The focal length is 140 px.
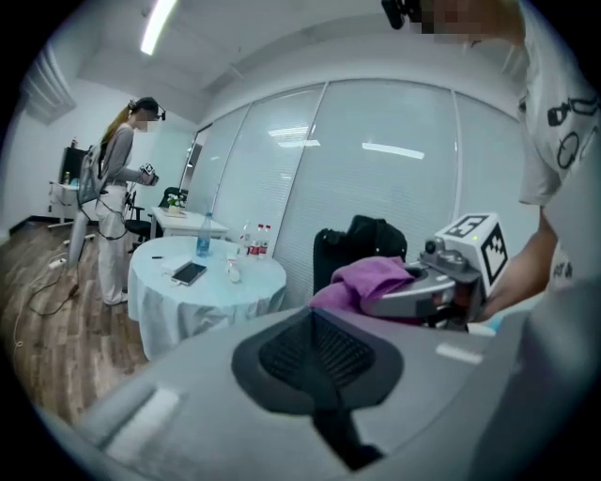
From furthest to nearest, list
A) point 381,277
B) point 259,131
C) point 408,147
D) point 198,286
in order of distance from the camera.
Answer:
point 259,131
point 408,147
point 198,286
point 381,277

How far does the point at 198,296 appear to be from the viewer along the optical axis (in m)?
0.385

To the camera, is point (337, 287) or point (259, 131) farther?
point (259, 131)

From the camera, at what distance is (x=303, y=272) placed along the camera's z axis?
1040 millimetres

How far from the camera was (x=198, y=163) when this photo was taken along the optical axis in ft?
6.740

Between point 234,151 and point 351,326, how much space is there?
2077mm

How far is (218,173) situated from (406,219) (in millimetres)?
2160

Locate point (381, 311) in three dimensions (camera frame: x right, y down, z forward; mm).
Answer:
(75, 73, 121)

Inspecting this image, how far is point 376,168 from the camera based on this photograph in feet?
2.723

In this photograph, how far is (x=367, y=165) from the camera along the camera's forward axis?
0.854 meters

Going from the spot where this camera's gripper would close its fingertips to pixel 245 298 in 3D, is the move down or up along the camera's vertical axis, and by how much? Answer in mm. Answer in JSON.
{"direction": "down", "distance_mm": 170}

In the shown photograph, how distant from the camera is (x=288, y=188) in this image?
1.119m

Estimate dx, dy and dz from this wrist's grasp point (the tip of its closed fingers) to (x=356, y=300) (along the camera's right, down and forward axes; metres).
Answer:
(0.043, 0.010, 0.024)

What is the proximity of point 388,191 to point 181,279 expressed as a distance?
113.8 cm

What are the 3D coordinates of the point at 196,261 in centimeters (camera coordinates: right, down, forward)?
(-53.2, 11.5, 58.7)

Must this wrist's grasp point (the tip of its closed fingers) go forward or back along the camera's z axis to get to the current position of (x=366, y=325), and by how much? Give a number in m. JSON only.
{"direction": "back", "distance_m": 0.038}

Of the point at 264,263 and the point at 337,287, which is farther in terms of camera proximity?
the point at 264,263

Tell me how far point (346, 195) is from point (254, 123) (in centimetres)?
151.8

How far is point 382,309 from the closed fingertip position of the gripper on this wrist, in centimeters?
7.0

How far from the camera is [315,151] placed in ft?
3.359

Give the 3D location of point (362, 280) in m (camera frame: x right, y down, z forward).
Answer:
(0.058, 0.043, 0.136)

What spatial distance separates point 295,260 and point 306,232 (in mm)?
234

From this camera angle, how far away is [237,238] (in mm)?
1392

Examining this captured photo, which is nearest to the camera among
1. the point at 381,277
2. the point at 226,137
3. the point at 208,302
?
the point at 381,277

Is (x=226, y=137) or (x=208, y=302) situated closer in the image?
(x=208, y=302)

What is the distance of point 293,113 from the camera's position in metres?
1.141

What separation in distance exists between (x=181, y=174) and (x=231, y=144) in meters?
2.025
